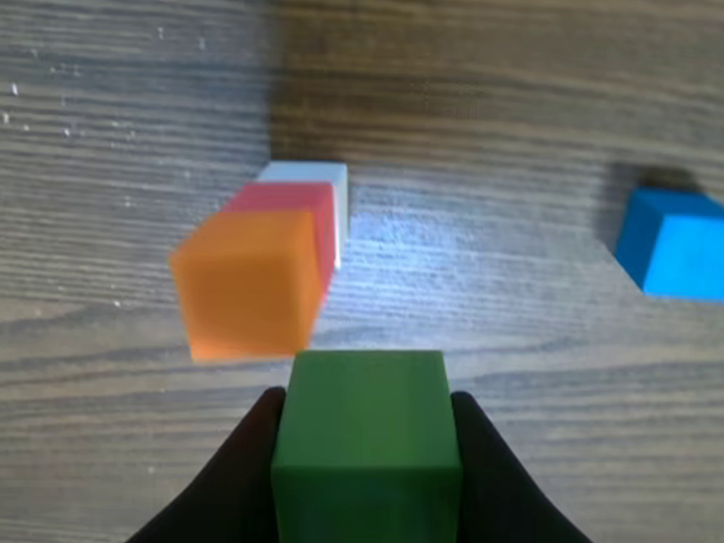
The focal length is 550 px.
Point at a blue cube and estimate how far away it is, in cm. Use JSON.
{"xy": [681, 243], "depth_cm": 15.9}
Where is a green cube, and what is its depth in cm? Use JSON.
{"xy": [364, 419], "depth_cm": 8.4}
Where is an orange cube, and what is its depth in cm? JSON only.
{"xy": [246, 281], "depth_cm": 11.4}
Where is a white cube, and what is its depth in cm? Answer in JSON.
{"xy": [311, 178], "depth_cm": 16.2}
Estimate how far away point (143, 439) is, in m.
0.234
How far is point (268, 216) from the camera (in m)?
0.130
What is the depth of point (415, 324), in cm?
20.5
